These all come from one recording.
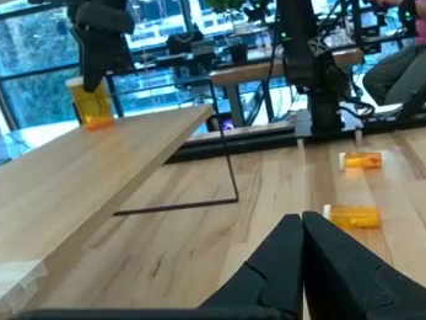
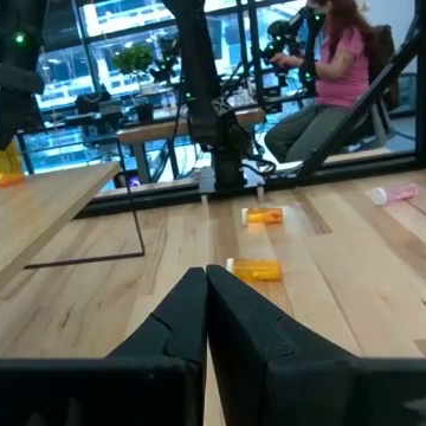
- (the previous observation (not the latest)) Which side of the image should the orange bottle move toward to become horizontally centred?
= right
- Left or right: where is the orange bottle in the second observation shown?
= left
